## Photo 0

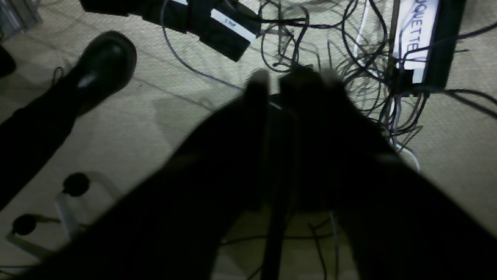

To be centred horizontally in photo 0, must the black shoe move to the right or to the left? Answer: right
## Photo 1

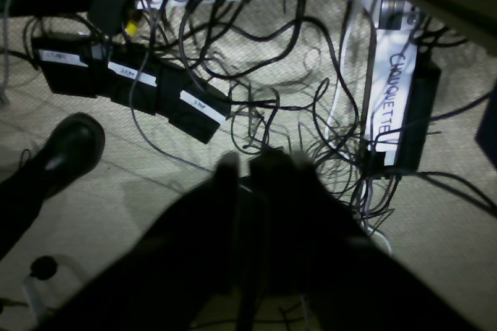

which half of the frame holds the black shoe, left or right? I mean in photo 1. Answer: left
